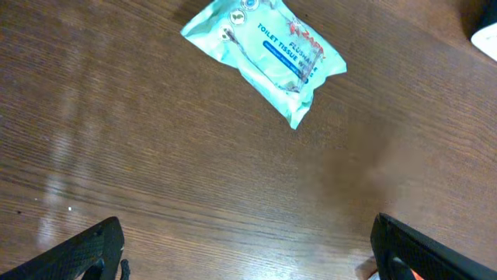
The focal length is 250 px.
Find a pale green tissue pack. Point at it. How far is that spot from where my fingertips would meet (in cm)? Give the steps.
Where the fingertips would meet: pixel (247, 229), depth ~ 9.5 cm
Pale green tissue pack: pixel (249, 32), depth ~ 19.6 cm
Forward = object depth - fingertip depth = 19.6 - 9.5 = 10.1 cm
Right of the fingertips ~ 0.1 cm
Down from the fingertips ~ -11.8 cm
Total distance = sqrt(forward**2 + right**2 + down**2) = sqrt(10.1**2 + 0.1**2 + (-11.8)**2) = 15.5 cm
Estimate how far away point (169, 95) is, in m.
0.222
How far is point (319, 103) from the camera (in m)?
0.254
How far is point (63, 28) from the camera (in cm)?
19.9
